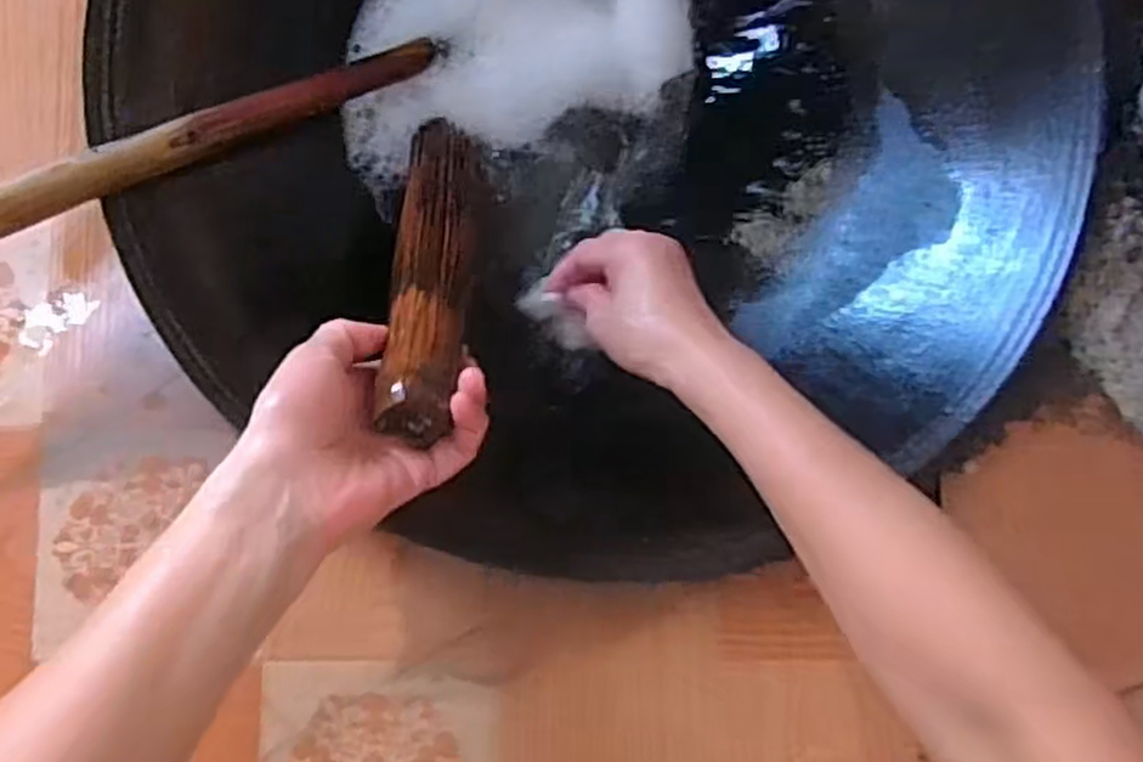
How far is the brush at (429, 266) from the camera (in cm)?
51.9
